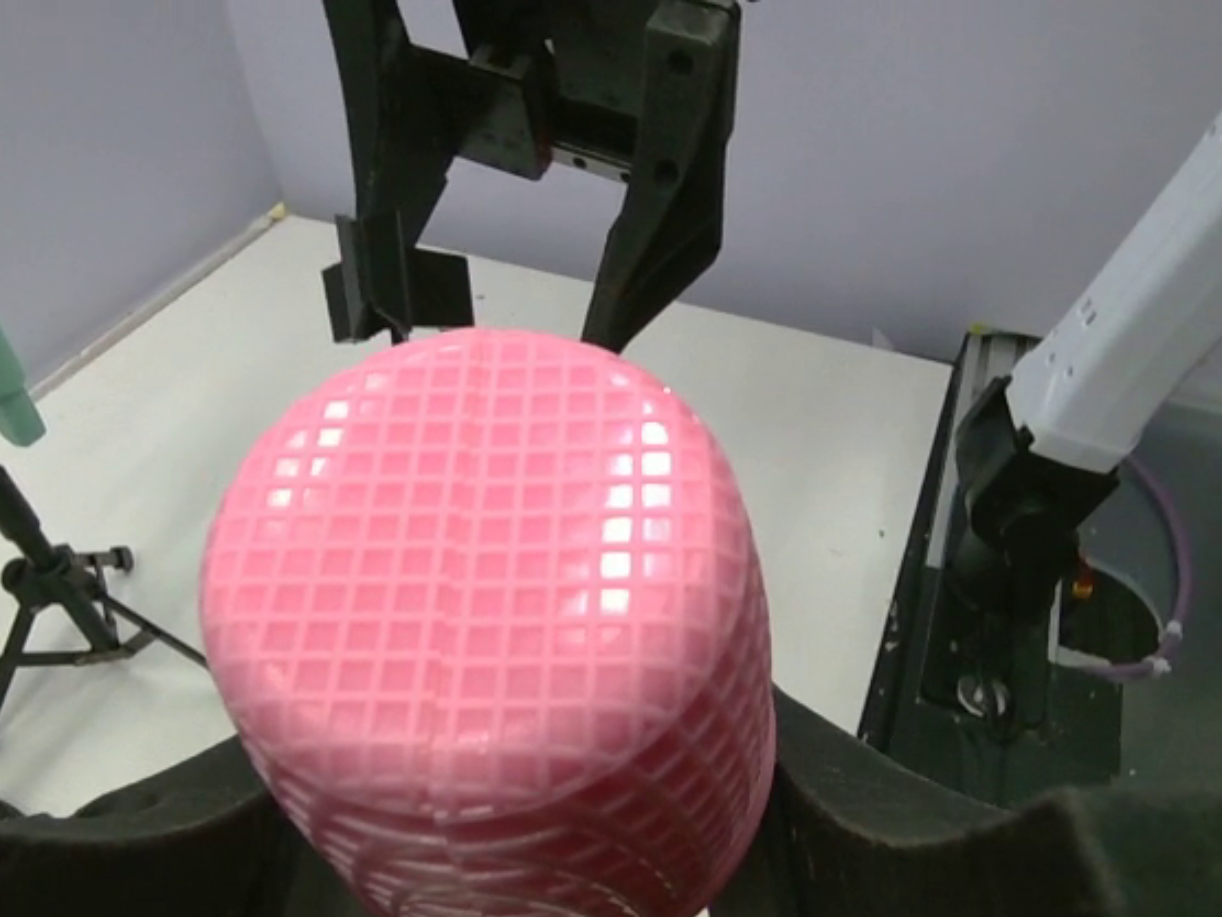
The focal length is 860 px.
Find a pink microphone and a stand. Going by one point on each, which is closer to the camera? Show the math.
Pink microphone: at (489, 625), depth ~ 6.0 cm
Stand: at (49, 577), depth ~ 46.8 cm
Depths: 6.0 < 46.8
Closer: pink microphone
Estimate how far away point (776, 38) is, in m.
0.668
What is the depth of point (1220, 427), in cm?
68.8
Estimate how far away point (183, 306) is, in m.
0.819
